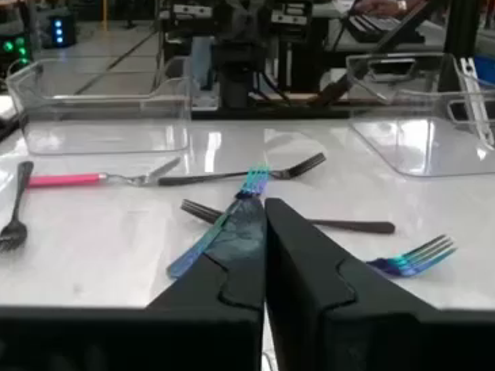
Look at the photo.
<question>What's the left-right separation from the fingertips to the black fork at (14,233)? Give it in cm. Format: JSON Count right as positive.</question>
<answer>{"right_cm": -20.3}</answer>
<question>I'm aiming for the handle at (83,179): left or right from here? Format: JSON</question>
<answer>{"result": "left"}</answer>
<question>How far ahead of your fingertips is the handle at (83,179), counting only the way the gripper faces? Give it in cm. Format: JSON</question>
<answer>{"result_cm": 37.5}</answer>
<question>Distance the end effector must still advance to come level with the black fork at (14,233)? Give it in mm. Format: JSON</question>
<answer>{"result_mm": 263}</answer>
